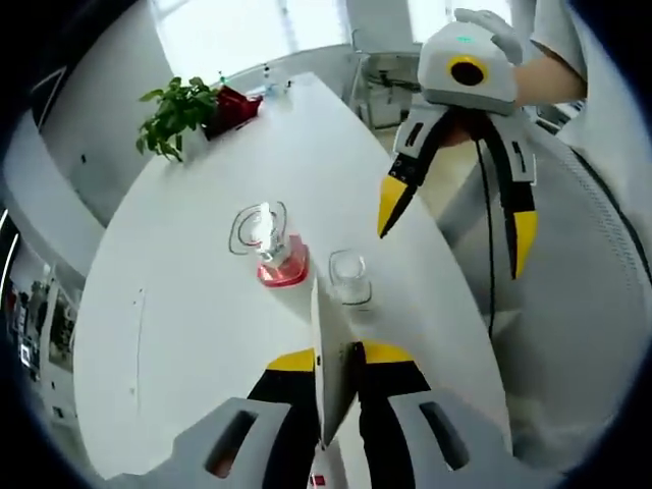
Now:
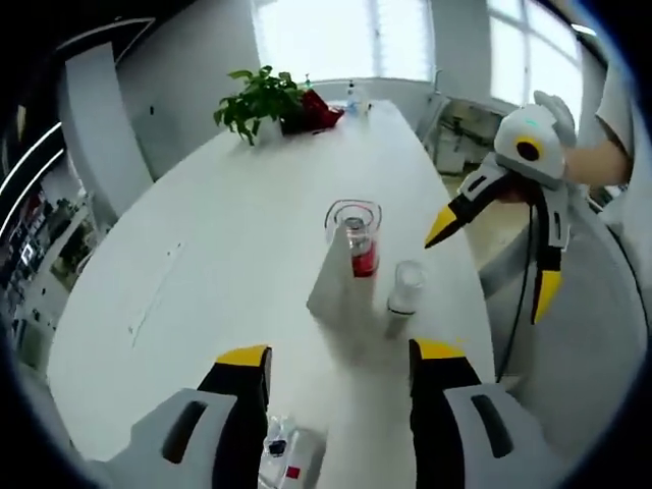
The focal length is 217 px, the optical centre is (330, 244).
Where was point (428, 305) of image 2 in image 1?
[391, 275]
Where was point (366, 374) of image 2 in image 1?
hidden
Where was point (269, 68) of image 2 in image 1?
[178, 79]
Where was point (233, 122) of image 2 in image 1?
[158, 145]
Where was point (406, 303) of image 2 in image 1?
[355, 293]
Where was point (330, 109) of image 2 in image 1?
[248, 99]
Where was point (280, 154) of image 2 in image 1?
[210, 161]
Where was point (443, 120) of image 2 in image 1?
[369, 76]
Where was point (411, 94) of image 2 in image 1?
[329, 60]
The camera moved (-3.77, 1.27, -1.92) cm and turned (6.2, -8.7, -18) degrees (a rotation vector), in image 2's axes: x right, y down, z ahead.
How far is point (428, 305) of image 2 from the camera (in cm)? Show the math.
Match in image 1: (391, 275)
Lens distortion: too large to triangulate
Depth ≈ 27.0 cm
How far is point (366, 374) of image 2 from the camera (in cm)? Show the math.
Match in image 1: hidden, so can't triangulate
Depth ≈ 21.7 cm
